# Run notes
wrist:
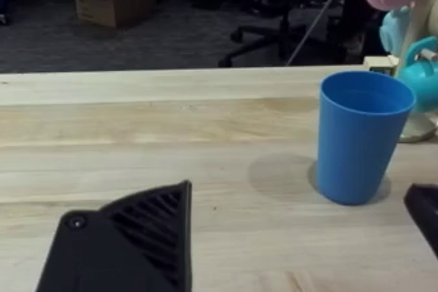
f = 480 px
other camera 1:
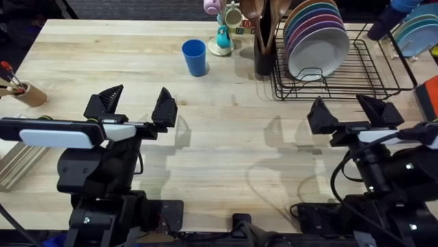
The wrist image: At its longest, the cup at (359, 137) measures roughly 11.7 cm.
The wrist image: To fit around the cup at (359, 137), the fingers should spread 6.3 cm.
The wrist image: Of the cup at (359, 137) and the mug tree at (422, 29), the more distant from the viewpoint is the mug tree.
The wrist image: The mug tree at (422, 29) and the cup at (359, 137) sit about 17.8 cm from each other.
